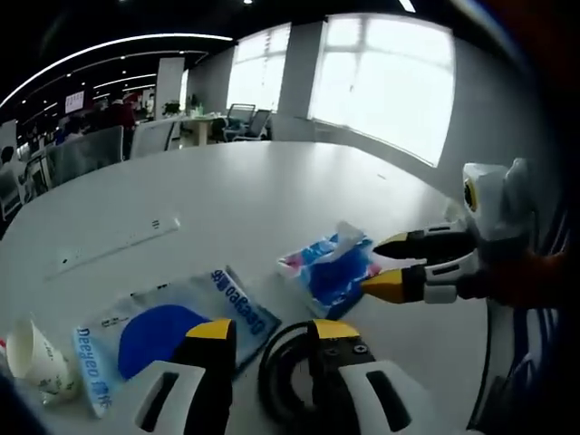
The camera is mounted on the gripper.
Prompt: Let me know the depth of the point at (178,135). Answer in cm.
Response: about 385.6 cm

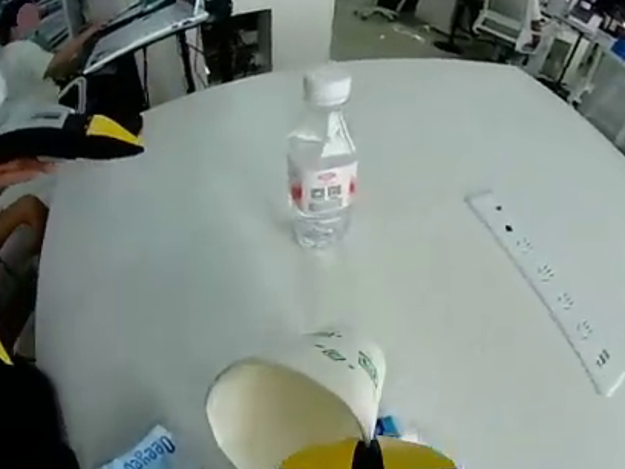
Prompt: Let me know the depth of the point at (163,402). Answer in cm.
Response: about 24.0 cm

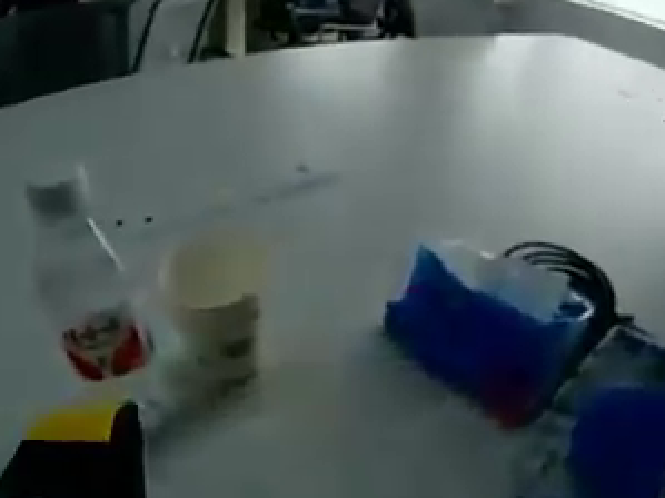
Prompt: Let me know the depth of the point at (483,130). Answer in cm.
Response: about 70.4 cm

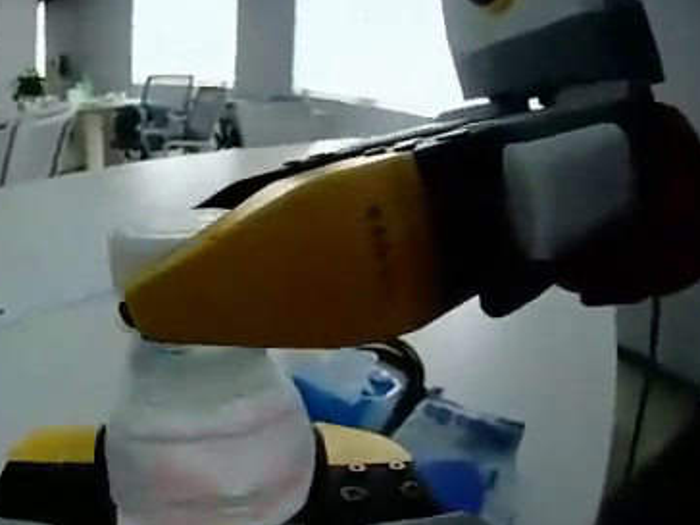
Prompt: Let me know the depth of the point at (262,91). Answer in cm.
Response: about 306.8 cm

